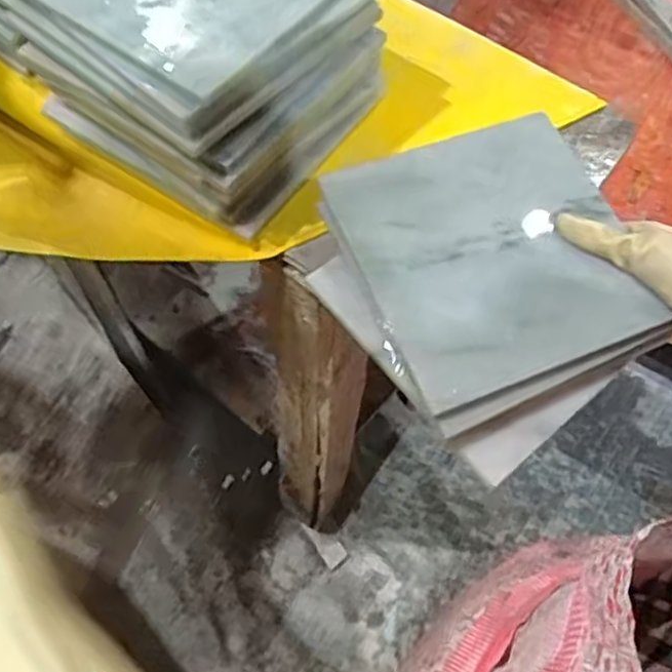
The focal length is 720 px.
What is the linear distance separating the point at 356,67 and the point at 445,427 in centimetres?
29.6

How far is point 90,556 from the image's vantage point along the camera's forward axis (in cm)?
105.3

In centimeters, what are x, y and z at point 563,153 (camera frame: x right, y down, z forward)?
(18.2, -14.6, 56.0)

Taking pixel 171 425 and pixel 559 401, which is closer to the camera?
pixel 559 401

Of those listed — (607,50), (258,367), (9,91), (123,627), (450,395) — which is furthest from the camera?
(607,50)

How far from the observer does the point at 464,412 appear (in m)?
0.467

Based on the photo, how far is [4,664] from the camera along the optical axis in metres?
0.308

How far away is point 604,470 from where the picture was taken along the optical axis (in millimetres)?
1308

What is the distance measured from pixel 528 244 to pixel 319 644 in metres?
0.856

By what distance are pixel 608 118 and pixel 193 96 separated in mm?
376

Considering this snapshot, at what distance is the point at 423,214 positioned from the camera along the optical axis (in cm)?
51.9

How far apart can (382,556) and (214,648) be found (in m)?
0.295

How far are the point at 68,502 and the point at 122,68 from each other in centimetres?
67.5

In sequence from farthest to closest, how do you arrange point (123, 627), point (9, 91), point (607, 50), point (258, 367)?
point (607, 50) → point (123, 627) → point (258, 367) → point (9, 91)

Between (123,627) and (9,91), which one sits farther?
(123,627)

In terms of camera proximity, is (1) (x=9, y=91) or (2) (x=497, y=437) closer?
(2) (x=497, y=437)

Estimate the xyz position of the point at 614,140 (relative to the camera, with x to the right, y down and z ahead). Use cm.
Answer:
(24.4, -17.2, 61.3)

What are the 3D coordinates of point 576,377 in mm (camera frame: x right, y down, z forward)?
(166, 28, 493)

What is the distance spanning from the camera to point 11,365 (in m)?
0.800

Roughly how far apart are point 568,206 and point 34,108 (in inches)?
17.93

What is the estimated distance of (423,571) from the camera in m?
1.196

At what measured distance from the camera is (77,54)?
1.648ft

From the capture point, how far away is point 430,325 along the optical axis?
48.6 cm
